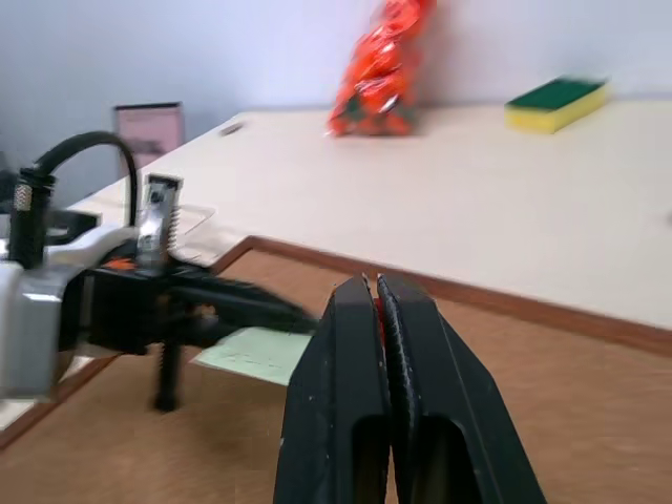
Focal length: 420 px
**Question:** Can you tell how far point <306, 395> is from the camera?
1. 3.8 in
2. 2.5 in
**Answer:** 2

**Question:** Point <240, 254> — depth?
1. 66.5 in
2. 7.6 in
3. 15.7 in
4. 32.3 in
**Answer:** 3

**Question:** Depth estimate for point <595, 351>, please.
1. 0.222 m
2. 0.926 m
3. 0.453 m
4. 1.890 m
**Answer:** 1

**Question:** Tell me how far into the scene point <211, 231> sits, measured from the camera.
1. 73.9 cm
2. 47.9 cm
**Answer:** 2

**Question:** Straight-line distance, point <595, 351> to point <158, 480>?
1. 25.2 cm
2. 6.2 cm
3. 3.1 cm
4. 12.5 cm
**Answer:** 1

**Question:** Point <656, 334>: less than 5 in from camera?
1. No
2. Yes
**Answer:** 1

